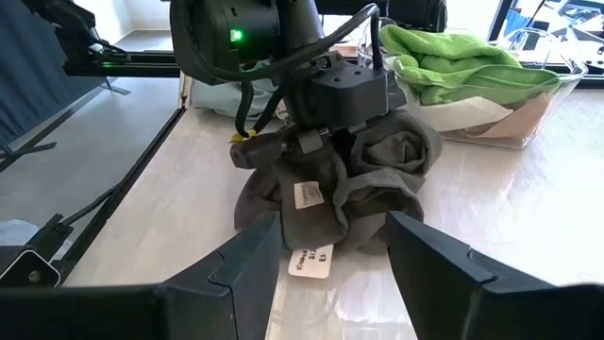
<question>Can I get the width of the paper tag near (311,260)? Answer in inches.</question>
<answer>0.9 inches</answer>
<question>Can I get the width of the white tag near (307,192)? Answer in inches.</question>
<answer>0.9 inches</answer>
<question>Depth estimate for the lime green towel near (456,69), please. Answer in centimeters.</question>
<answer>39.7 centimeters</answer>
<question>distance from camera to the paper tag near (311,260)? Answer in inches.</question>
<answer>10.7 inches</answer>
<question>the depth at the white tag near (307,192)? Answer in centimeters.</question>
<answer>26.9 centimeters</answer>
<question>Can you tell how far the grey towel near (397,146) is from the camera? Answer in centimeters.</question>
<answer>28.9 centimeters</answer>
